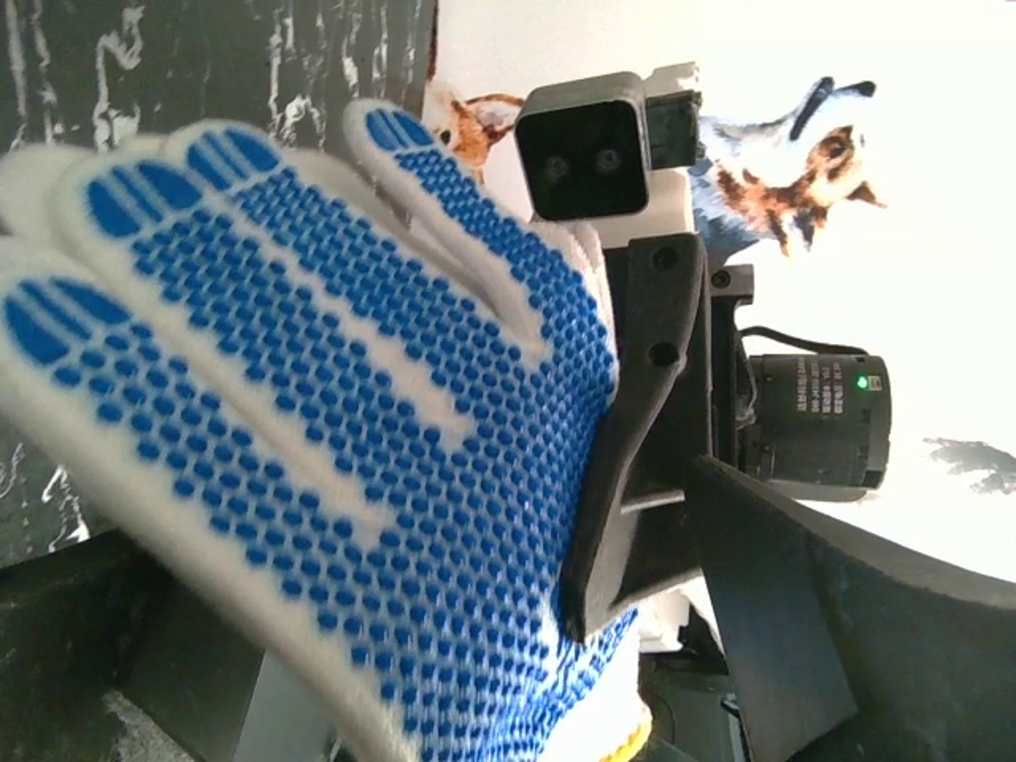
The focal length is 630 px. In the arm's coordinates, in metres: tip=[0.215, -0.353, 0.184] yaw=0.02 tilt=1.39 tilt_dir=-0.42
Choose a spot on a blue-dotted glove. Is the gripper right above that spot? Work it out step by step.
Blue-dotted glove: at (337, 416)
Going straight down, the gripper lands at: (492, 464)
Gap right in the image ≈ -0.004 m
Gap up in the image ≈ 0.052 m
Image right, in the arm's axes = (cos(yaw), sin(yaw)) = (cos(0.02), sin(0.02)) = (1.000, 0.020)
Image up, in the arm's axes = (-sin(yaw), cos(yaw)) = (-0.020, 1.000)
Move = gap right × image right + gap up × image up = -0.004 × (1.000, 0.020) + 0.052 × (-0.020, 1.000) = (-0.005, 0.052) m
Target = tip + move = (0.215, -0.353) + (-0.005, 0.052) = (0.210, -0.301) m
Length of the move = √((-0.005)² + 0.052²) = 0.052 m
Lined up (within 0.02 m)? 0.052 ≥ 0.02, so no
